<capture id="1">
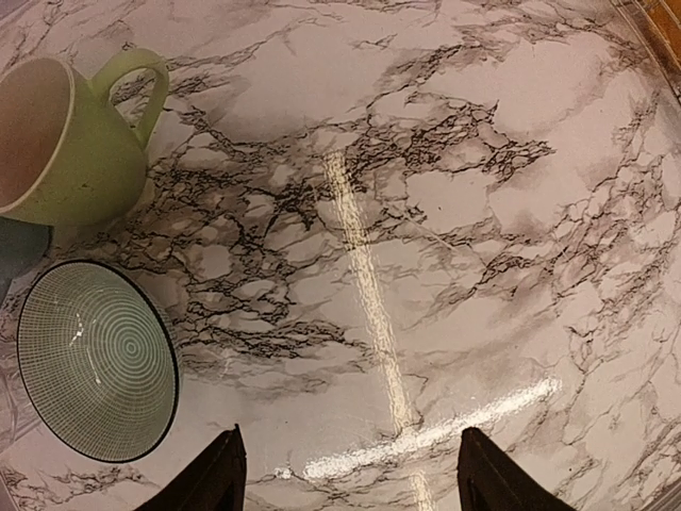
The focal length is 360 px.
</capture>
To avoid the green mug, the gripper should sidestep right.
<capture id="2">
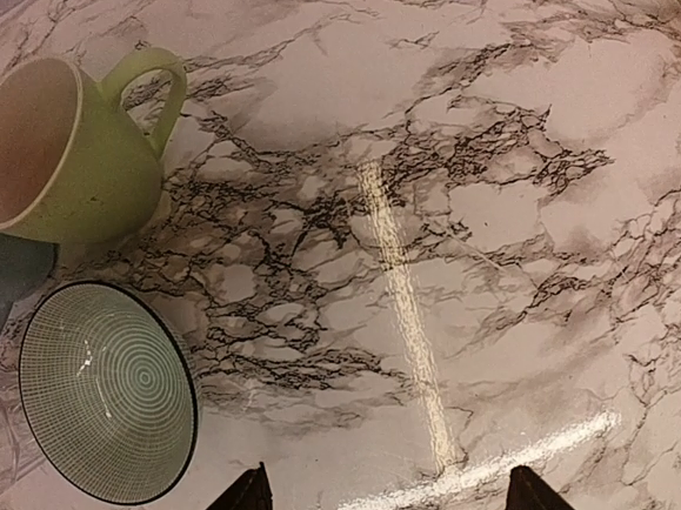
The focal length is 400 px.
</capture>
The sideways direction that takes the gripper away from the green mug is right.
